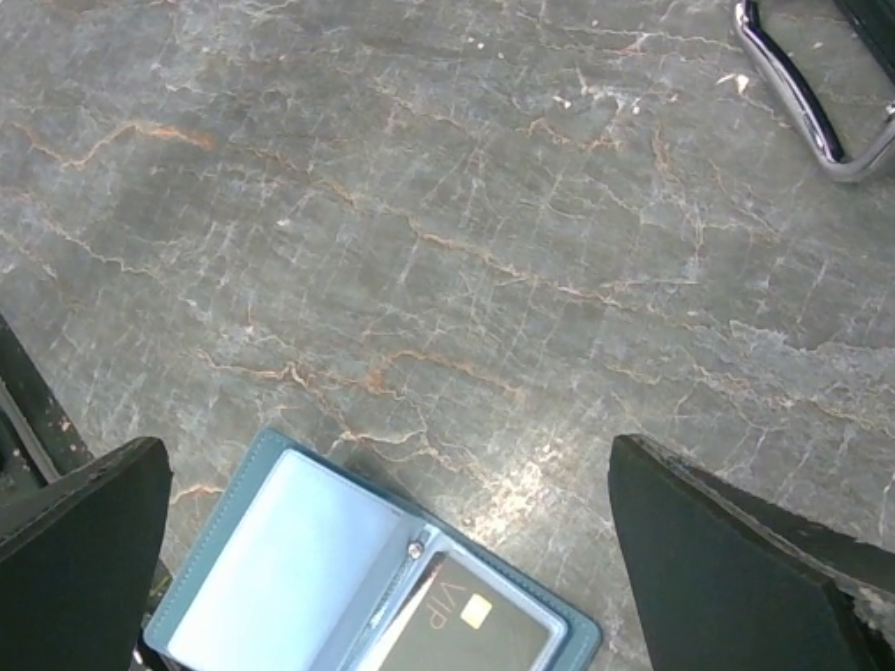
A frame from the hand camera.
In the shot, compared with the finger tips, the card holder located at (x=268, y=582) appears lower.
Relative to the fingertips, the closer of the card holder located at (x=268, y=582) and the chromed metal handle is the card holder.
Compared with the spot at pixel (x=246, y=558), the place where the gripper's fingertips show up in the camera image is higher.
